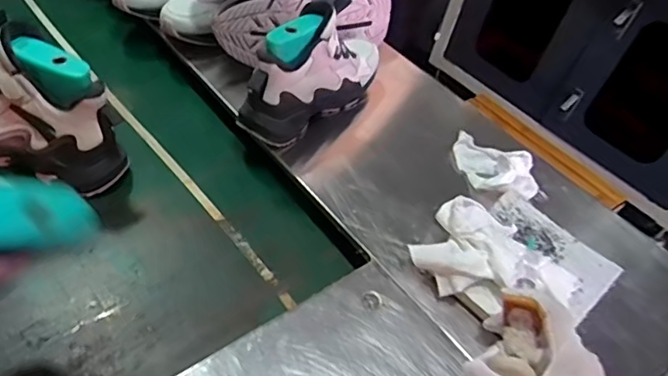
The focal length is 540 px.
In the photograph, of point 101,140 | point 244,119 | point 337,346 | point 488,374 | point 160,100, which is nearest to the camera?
point 488,374

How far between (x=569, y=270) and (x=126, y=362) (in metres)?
0.433

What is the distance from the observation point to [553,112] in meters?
1.824

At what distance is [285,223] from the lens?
634 mm

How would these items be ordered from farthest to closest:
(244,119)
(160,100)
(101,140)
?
1. (160,100)
2. (244,119)
3. (101,140)

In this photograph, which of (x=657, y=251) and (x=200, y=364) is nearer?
(x=200, y=364)

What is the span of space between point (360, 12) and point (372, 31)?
4.3 centimetres

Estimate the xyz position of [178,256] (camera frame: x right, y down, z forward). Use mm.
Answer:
(-163, 72, 553)

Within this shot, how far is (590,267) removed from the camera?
0.594 m

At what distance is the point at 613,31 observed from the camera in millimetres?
1596

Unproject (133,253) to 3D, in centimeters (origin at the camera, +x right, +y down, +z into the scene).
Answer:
(-20.9, 6.8, 54.4)

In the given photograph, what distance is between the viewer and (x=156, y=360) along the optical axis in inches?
18.84

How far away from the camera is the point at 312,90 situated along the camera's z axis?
0.636 meters

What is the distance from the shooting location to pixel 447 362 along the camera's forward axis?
0.503 metres

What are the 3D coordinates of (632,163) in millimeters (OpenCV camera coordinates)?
(866, -73, 1723)

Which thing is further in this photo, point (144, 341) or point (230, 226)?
point (230, 226)

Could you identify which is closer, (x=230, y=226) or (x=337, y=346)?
(x=337, y=346)

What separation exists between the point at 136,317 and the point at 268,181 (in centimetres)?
22.9

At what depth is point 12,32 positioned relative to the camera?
515 millimetres

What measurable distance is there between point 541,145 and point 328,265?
29.63 inches

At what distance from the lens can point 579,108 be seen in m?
1.729

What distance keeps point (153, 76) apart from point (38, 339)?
1.336 ft

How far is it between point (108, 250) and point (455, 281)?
1.138 feet
